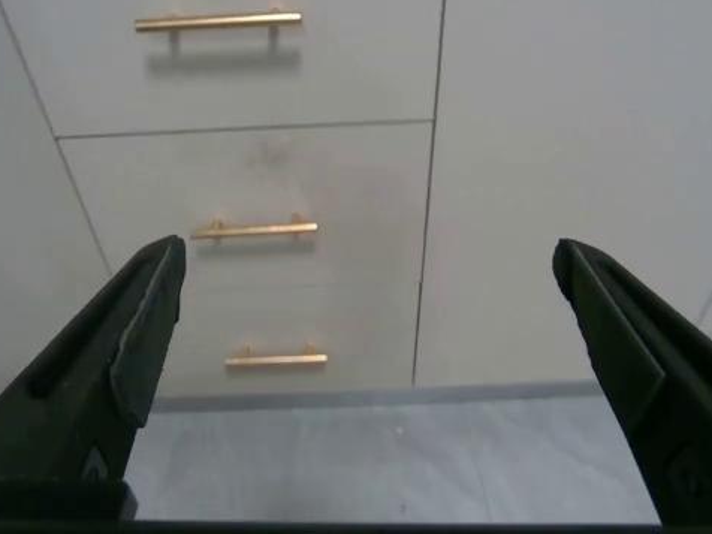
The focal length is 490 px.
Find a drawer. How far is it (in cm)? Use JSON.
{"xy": [344, 68], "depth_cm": 51.0}
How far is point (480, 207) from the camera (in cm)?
64.0
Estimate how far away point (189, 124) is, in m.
0.538
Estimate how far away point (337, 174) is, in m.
0.592
